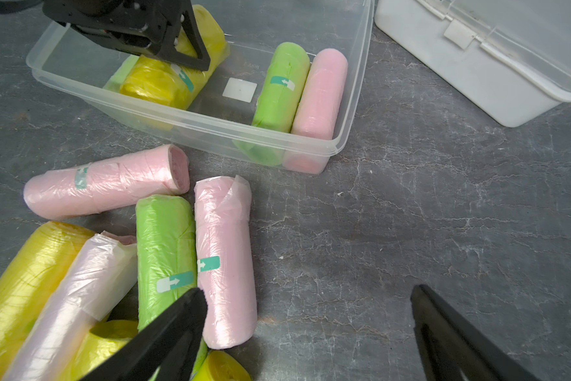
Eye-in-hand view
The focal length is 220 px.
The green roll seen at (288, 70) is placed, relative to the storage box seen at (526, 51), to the left in this shot.
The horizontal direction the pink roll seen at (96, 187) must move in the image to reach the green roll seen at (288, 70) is right.
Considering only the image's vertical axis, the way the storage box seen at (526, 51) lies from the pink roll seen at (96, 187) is up.
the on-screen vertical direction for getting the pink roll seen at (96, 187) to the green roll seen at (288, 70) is up
